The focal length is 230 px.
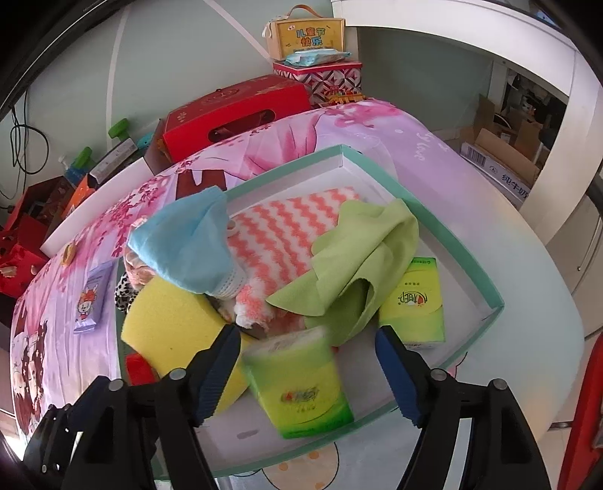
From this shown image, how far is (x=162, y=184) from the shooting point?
31.8 cm

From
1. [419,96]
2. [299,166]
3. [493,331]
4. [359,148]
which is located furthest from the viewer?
[419,96]

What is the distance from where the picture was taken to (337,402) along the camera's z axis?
0.112 metres

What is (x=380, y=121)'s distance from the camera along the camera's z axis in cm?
32.0

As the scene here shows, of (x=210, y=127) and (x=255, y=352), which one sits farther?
(x=210, y=127)

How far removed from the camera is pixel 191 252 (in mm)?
128

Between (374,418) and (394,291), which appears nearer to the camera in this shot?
(374,418)

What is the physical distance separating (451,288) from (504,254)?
0.301 feet

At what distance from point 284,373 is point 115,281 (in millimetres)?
268

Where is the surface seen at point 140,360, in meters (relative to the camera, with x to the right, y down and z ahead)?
(-0.116, 0.066, 0.122)

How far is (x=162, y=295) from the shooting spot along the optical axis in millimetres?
134

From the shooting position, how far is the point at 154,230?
0.113 m

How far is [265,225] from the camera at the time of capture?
196 mm

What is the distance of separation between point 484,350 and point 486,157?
0.438 meters

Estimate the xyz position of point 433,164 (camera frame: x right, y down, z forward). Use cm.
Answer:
(16.8, -13.4, 25.0)

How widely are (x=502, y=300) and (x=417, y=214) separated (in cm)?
10.4

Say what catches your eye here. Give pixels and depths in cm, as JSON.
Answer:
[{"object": "blue cloth", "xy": [189, 241], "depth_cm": 13.0}, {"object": "green tissue pack", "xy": [301, 380], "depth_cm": 10.9}, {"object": "green cloth", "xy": [361, 259], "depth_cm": 12.7}, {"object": "chevron towel", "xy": [287, 230], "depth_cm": 20.0}]

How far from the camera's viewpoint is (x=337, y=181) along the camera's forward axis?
9.69 inches
